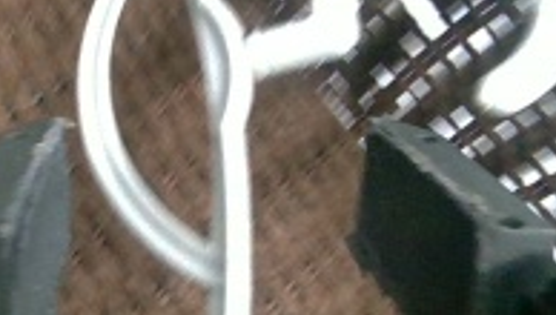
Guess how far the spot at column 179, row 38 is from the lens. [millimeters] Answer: The depth is 236 mm.
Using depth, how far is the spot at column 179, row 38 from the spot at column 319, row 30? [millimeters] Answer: roughly 83 mm
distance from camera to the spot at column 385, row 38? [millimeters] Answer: Maybe 225 mm.
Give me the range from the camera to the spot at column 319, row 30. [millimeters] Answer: I'd estimate 169 mm.
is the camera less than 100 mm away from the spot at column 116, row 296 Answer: no
